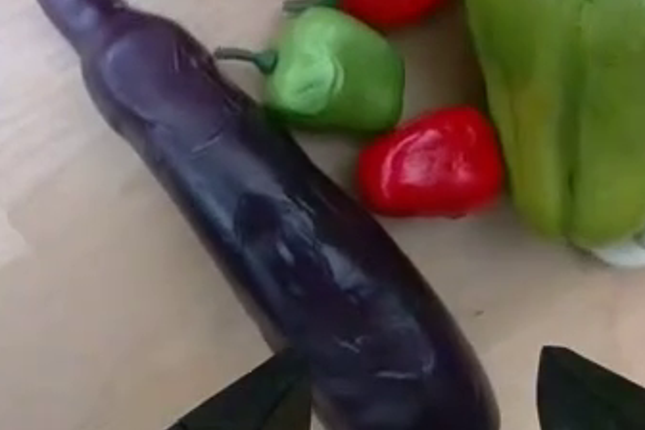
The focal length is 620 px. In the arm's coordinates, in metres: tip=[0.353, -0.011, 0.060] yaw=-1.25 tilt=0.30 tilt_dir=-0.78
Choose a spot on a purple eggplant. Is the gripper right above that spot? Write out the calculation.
Purple eggplant: at (286, 240)
Where the gripper would land: (376, 340)
Offset right in the image ≈ -0.016 m
Offset up in the image ≈ 0.020 m
Image right, in the arm's axes = (cos(yaw), sin(yaw)) = (cos(-1.25), sin(-1.25)) = (0.315, -0.949)
Image up, in the arm's axes = (-sin(yaw), cos(yaw)) = (0.949, 0.315)
Move = offset right × image right + offset up × image up = -0.016 × (0.315, -0.949) + 0.020 × (0.949, 0.315) = (0.014, 0.021) m
Goal = tip + move = (0.353, -0.011) + (0.014, 0.021) = (0.367, 0.010) m
Length of the move = √(0.014² + 0.021²) = 0.025 m
Lined up (within 0.02 m)? 0.025 ≥ 0.02, so no
